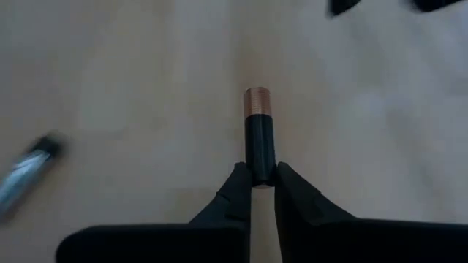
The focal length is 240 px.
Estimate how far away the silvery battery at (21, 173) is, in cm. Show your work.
Physical span ≈ 1.3 cm
Edge pixels: (13, 167), (35, 185)
Span in the image = sqrt((35 - 13)^2 + (185 - 167)^2) = 28 px
Distance from the camera = focal length * physical span / span in the image = 240 * 1.3 / 28 = 11.1 cm
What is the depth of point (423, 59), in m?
0.231
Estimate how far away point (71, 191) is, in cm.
11.2
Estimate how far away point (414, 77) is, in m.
0.215
